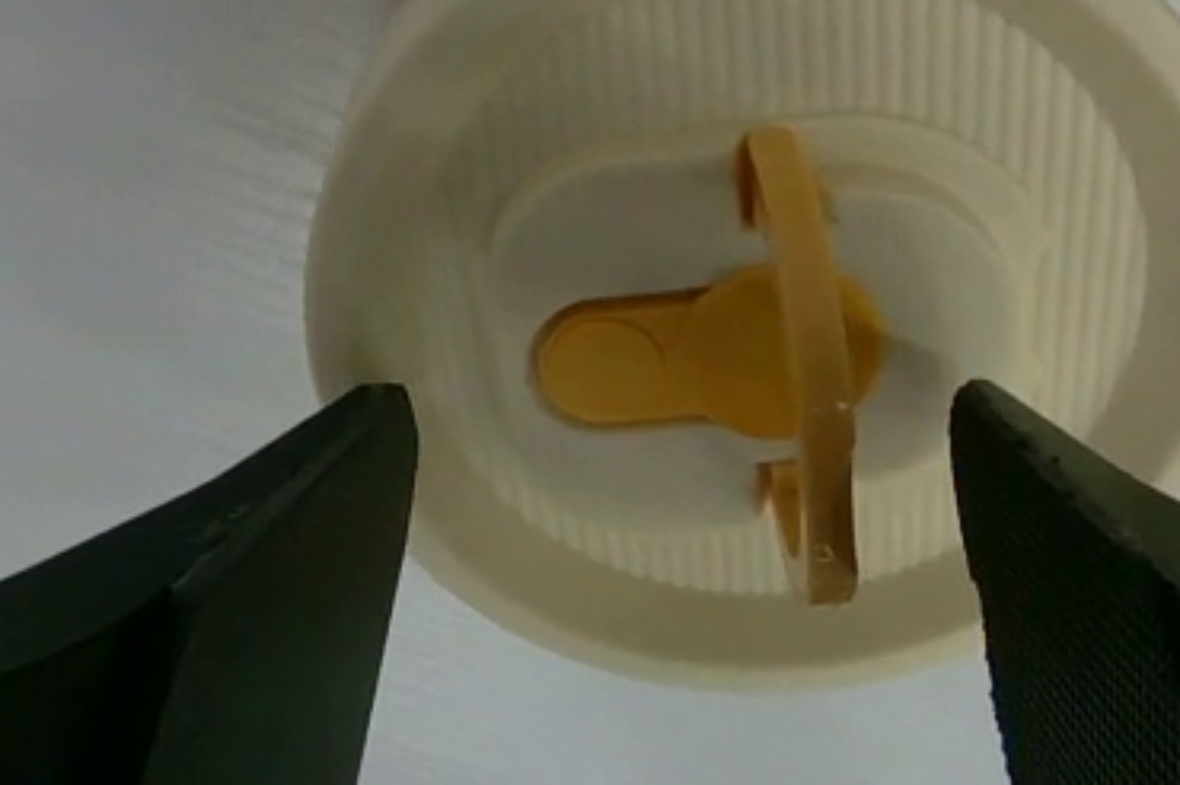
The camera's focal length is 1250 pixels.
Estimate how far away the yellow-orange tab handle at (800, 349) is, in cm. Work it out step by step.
Real size ≈ 5.2 cm
Edge pixels: (784, 128), (819, 602)
Apparent size = √((819 − 784)² + (602 − 128)²) = 475 px
Depth = focal length × real size ÷ apparent size = 1250 × 5.2 ÷ 475 = 13.7 cm
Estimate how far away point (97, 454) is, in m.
0.226
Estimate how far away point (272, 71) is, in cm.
19.5
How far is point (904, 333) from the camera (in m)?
0.146
